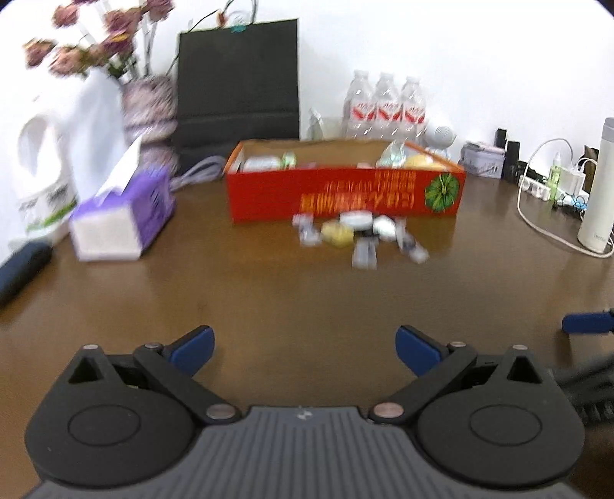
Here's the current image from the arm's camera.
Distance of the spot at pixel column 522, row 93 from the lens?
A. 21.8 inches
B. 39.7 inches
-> A
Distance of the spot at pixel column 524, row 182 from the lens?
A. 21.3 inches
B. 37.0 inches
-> A
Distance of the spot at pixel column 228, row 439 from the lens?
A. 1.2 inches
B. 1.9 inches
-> B
